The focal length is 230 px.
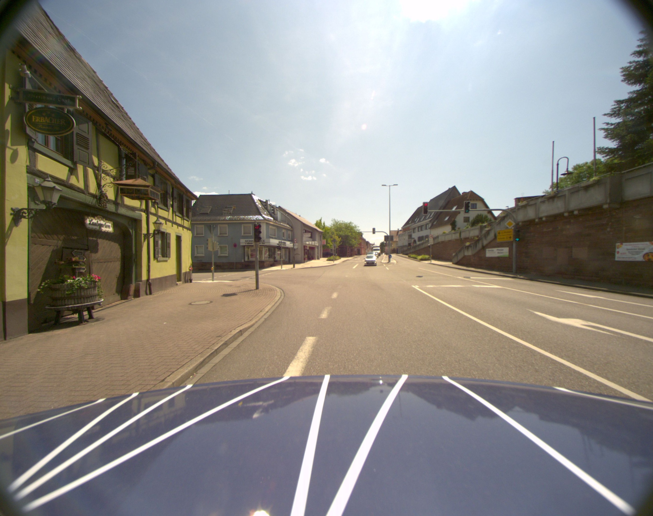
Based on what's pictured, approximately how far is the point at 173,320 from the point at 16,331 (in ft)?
9.02

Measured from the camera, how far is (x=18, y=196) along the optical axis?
15.9ft

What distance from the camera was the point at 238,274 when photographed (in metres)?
24.0

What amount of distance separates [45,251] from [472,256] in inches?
1208

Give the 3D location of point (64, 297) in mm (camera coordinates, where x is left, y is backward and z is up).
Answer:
(6263, -5458, -875)

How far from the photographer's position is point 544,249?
15.8 metres

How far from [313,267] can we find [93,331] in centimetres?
2506

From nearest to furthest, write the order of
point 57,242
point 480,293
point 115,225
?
point 57,242 < point 115,225 < point 480,293

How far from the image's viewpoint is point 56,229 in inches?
245

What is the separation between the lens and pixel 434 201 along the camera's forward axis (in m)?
64.0

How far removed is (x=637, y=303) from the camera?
27.5 feet

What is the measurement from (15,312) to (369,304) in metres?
8.63

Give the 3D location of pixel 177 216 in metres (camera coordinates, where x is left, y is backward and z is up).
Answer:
(9.26, -14.11, 2.72)

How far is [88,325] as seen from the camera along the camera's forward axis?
6.14 metres

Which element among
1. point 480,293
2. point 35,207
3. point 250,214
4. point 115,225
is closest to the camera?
point 35,207

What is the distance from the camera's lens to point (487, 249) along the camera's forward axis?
74.4 ft

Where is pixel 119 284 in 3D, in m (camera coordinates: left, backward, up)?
(8.32, -9.14, -0.96)

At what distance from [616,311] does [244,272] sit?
26.5 meters

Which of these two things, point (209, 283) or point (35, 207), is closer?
point (35, 207)

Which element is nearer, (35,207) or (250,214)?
(35,207)

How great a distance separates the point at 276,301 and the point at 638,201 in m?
16.6

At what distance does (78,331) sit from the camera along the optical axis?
18.4 ft
